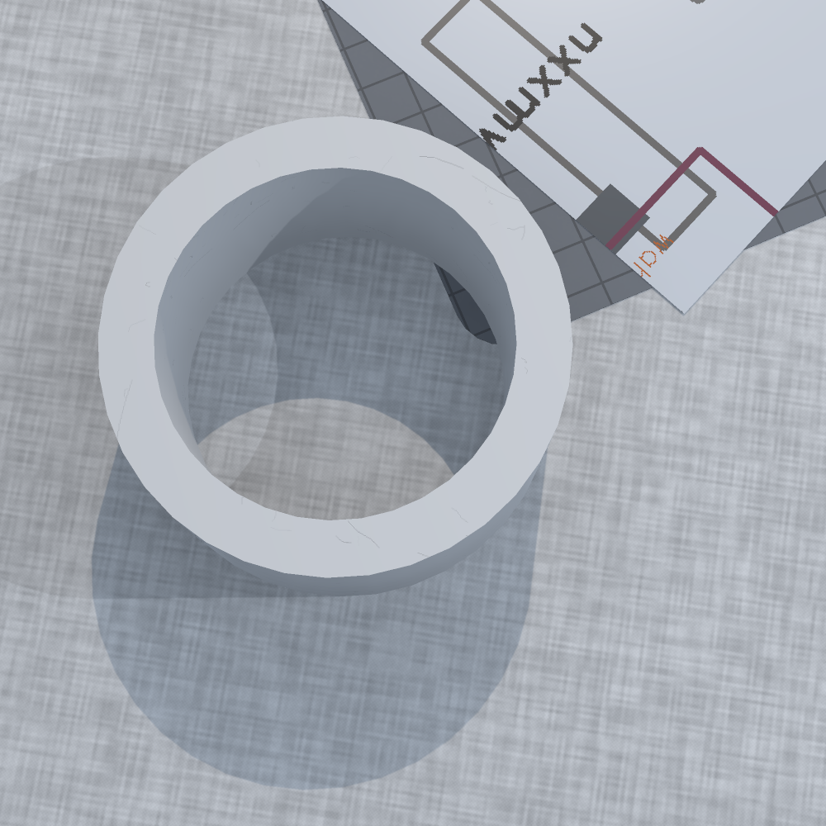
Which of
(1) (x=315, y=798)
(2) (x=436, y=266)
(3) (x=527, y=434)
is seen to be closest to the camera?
(3) (x=527, y=434)

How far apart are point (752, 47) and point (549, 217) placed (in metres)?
0.07

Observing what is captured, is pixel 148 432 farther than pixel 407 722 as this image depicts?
No

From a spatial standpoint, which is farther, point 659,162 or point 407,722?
point 659,162

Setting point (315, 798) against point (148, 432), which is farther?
point (315, 798)

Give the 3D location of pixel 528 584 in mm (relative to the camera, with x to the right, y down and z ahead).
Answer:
(27, 40, 360)

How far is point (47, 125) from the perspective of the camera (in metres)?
0.38

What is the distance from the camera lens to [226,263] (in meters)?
0.36

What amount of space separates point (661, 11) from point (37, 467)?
19.1cm

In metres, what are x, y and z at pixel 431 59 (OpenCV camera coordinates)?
(0.005, -0.088, 0.385)

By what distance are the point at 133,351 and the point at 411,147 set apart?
0.07 m

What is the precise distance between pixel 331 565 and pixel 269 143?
92 mm

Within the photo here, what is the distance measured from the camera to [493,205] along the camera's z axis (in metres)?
0.33

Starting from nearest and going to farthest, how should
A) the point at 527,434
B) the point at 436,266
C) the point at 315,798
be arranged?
the point at 527,434 → the point at 315,798 → the point at 436,266

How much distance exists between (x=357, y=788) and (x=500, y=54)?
0.18 meters

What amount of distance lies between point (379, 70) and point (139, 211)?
69 millimetres

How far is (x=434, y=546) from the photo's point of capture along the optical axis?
31.3cm

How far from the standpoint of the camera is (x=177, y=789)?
0.35m

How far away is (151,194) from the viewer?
37.9cm

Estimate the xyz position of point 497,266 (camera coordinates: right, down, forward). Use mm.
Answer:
(18, -31, 325)

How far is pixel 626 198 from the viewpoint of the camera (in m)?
0.38

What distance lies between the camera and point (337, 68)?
1.264 feet

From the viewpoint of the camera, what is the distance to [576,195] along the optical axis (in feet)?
1.24
